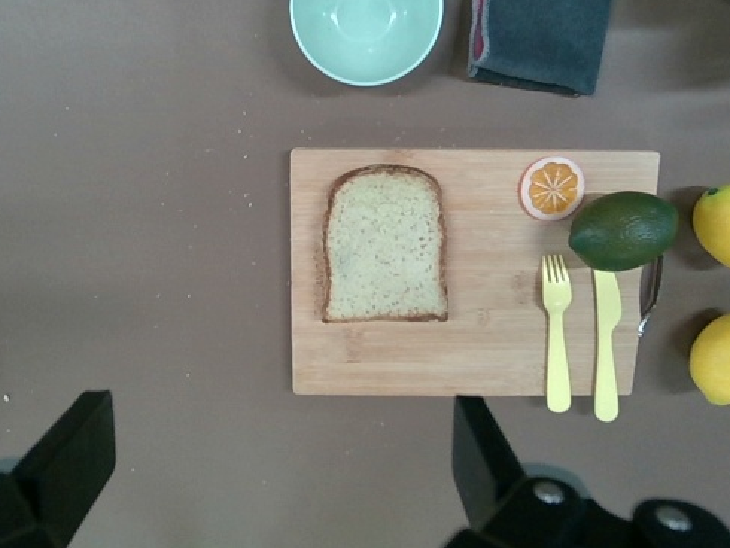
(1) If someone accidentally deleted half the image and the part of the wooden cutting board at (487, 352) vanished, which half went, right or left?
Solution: right
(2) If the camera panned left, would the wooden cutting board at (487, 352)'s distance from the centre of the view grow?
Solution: yes
